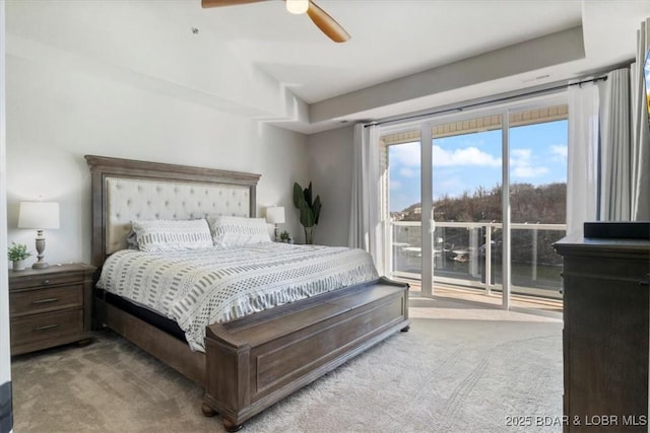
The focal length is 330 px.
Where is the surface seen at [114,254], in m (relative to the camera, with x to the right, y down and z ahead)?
(-2.00, 0.36, 3.13)

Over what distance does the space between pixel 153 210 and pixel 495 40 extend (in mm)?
3879

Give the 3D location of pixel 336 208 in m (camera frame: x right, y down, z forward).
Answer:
(0.19, -0.13, 5.30)

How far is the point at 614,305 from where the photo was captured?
114 centimetres

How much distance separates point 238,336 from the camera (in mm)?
1789

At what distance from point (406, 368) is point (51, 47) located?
378 cm

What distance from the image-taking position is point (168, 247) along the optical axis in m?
3.14

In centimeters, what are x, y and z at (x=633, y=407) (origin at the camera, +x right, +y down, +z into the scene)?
(104, 64, 111)

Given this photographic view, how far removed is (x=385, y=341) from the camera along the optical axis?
2879 millimetres

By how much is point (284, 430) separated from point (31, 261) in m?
2.72

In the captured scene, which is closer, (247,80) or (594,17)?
(594,17)

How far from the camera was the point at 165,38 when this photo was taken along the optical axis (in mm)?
3266

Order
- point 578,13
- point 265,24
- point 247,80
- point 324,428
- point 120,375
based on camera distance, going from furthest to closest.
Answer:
point 247,80 → point 265,24 → point 578,13 → point 120,375 → point 324,428

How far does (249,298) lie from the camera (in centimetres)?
203

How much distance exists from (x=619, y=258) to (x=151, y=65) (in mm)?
3723

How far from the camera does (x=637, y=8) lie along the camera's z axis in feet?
7.06

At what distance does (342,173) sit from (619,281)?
4.21 metres

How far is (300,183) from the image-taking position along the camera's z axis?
5.50m

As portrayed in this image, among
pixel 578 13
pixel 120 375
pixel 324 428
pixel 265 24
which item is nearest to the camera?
pixel 324 428

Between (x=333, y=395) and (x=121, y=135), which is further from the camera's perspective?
(x=121, y=135)

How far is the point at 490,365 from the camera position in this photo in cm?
243

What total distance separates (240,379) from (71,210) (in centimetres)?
259

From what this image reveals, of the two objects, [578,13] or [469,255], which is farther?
[469,255]
